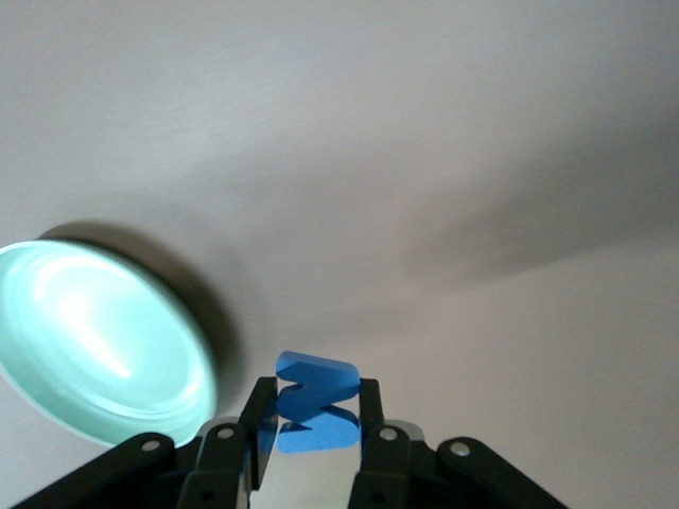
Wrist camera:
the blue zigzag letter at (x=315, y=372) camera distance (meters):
0.141
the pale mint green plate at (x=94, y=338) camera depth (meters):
0.331
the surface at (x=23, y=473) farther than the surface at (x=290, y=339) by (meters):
0.180
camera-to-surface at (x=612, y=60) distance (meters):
0.181
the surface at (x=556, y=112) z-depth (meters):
0.194
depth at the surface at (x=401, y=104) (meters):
0.207
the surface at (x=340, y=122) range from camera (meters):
0.218
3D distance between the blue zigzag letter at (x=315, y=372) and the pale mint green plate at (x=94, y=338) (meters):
0.271
